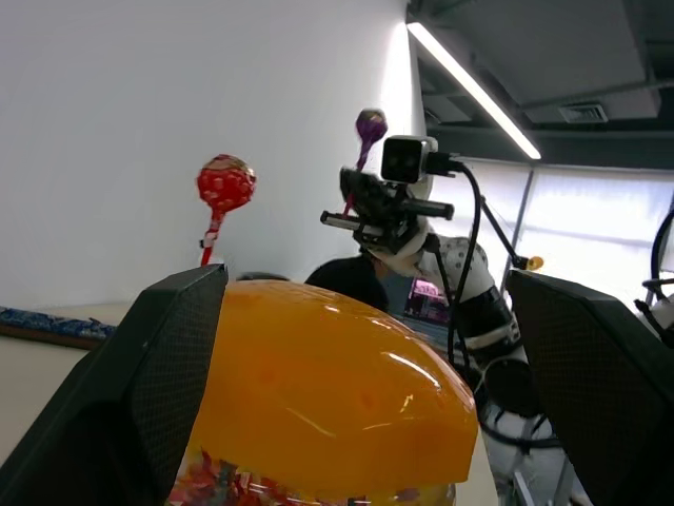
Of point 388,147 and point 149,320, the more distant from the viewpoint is point 388,147.
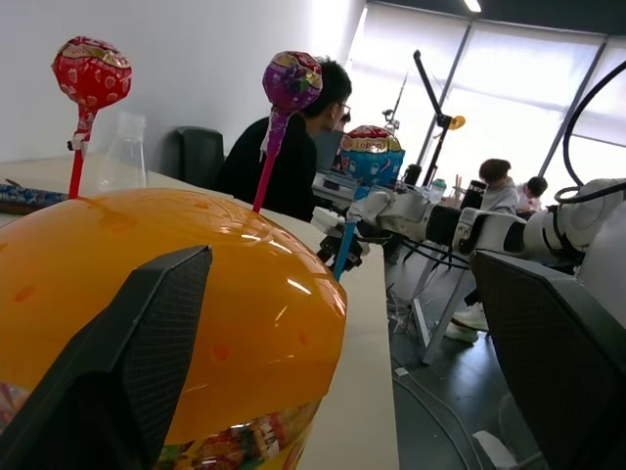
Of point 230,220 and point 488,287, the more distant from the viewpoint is point 230,220.
